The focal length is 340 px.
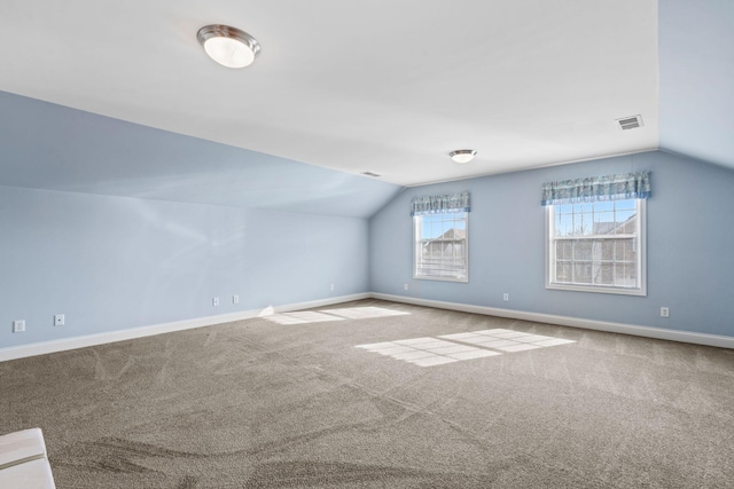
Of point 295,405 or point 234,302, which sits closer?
point 295,405

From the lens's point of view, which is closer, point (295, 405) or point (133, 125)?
point (295, 405)

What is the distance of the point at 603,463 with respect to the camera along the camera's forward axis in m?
1.86

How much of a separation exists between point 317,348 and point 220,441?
1.84 metres

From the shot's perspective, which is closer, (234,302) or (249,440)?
(249,440)

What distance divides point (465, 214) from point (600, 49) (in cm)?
400

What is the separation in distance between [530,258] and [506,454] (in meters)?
3.81

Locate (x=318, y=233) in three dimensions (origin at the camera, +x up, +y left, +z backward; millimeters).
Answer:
(224, 953, -6586)

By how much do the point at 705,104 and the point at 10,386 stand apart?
5.95m

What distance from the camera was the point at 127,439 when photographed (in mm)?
2088

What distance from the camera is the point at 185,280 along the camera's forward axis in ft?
15.7

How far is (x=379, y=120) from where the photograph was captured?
327 centimetres

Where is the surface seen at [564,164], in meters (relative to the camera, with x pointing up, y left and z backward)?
(1.17, -2.87, -4.89)

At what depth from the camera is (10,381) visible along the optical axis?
2928mm

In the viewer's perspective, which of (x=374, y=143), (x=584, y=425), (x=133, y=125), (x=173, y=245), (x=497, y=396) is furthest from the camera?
(x=173, y=245)

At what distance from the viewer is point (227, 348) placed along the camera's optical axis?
12.7ft

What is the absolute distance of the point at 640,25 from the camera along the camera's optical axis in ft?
6.01

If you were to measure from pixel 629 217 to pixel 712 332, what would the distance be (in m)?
1.58

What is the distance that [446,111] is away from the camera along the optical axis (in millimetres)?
3047

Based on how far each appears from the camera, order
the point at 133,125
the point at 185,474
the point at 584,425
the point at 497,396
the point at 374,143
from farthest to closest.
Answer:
the point at 374,143 → the point at 133,125 → the point at 497,396 → the point at 584,425 → the point at 185,474

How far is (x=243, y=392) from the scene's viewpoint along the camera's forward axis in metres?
2.74

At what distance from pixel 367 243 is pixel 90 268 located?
191 inches

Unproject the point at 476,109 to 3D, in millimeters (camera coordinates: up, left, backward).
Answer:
(1203, -974, -2996)
